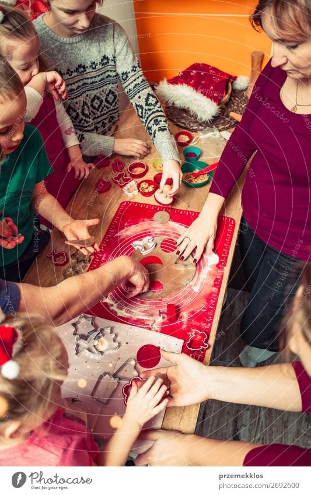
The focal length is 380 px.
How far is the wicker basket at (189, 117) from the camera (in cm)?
125.6
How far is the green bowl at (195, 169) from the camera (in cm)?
110.2
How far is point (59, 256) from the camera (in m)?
0.90
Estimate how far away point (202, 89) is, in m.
1.31
